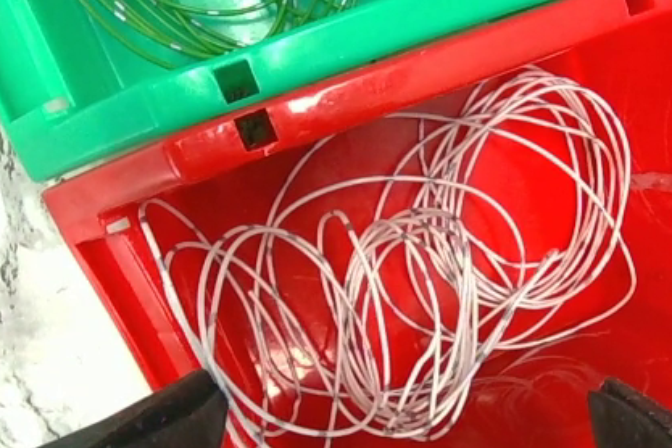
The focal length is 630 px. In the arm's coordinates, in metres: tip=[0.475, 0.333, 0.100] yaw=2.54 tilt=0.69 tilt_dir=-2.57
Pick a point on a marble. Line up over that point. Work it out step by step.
Marble: pixel (16, 353)
Going straight down, the gripper lands at: (347, 319)
Error right in the picture ≈ -0.104 m
Error up in the picture ≈ -0.002 m
Picture right, in the arm's axes = (cos(yaw), sin(yaw)) = (cos(2.54), sin(2.54)) = (-0.824, 0.566)
Picture up, in the arm's axes = (-sin(yaw), cos(yaw)) = (-0.566, -0.824)
Move = error right * picture right + error up * picture up = -0.104 * (-0.824, 0.566) + (-0.002) * (-0.566, -0.824) = (0.087, -0.057) m
New position = tip + move = (0.475, 0.333) + (0.087, -0.057) = (0.562, 0.276) m
Length of the move = sqrt(0.087^2 + (-0.057)^2) = 0.104 m
Lined up already (within 0.02 m)? 0.104 >= 0.02, so no
